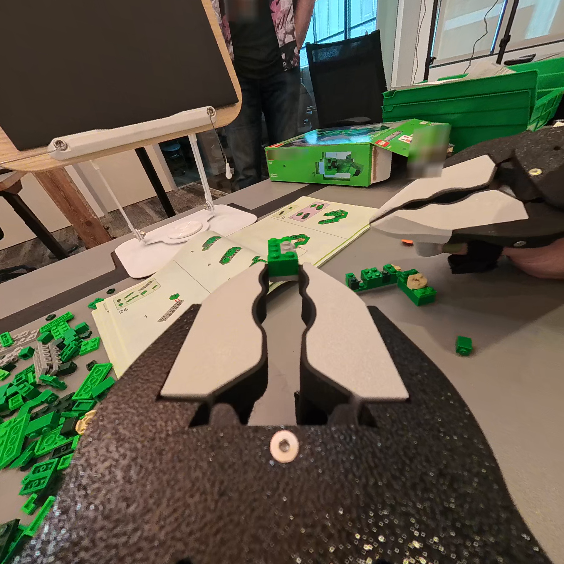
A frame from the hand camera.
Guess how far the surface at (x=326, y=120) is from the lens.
Close to 48.1 in.
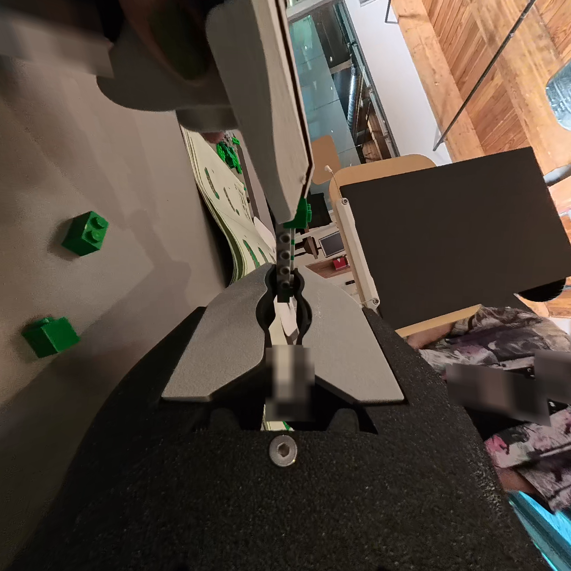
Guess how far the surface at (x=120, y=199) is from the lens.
Close to 5.2 in.
